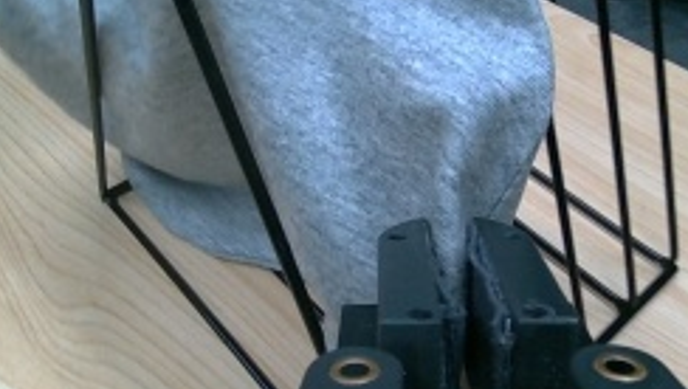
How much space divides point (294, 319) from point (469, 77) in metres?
0.141

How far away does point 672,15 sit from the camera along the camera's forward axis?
1.519 m

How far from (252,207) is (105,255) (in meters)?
0.066

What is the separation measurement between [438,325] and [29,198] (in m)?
0.256

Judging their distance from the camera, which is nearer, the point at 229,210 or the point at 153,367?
the point at 153,367

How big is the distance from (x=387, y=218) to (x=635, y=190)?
0.202 m

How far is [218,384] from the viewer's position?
219mm

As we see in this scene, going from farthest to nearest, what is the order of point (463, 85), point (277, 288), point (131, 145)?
point (277, 288) → point (131, 145) → point (463, 85)

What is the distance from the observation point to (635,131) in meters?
0.307

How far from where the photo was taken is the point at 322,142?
0.456ft

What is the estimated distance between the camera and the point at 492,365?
7.8cm

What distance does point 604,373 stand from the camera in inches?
2.50

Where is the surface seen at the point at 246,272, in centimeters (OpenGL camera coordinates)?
(-3.9, -3.2, -25.2)

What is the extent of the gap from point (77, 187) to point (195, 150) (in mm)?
111

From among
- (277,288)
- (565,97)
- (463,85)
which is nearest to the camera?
(463,85)

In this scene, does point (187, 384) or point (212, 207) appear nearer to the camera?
point (187, 384)

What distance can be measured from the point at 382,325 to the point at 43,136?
27.9 centimetres

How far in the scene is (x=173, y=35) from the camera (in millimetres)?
176

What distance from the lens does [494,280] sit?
8.5cm

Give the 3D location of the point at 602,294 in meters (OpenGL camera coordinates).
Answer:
(0.105, -0.041, -0.239)

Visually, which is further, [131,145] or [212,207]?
[212,207]

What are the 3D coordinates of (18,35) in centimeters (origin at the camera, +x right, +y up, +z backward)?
(-10.0, 4.9, -20.1)

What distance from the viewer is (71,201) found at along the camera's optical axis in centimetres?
27.9
